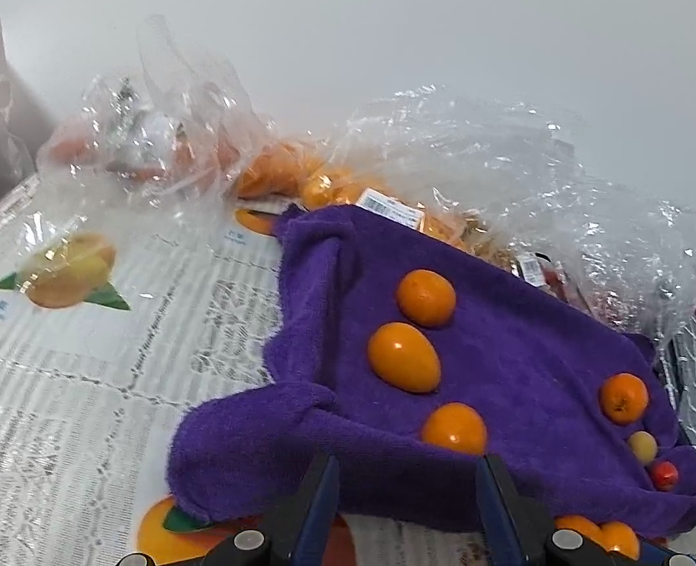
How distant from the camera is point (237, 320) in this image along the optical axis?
216 mm

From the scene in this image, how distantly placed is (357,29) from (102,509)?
439mm

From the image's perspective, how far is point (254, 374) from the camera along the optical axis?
0.189 metres

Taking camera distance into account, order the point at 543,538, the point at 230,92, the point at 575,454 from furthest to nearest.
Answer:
the point at 230,92, the point at 575,454, the point at 543,538

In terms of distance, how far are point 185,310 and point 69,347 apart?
69mm

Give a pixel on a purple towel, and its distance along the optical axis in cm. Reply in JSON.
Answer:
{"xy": [519, 366], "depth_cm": 27.6}

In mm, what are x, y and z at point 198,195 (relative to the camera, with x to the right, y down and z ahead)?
(-109, -67, 275)

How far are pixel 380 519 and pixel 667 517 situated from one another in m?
0.202

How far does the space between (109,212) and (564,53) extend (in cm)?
48.0

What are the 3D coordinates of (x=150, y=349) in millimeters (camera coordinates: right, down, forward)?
(-97, 27, 176)

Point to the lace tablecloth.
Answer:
(56, 398)

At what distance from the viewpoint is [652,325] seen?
1.223 feet

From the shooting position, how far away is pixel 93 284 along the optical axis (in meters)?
0.194

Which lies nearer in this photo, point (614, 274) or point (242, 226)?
point (242, 226)

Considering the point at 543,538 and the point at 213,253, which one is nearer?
the point at 543,538

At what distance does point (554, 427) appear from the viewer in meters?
0.231

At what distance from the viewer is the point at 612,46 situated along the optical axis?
35.6 cm

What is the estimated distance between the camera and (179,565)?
6.5cm

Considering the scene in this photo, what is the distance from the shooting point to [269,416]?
12.9 centimetres
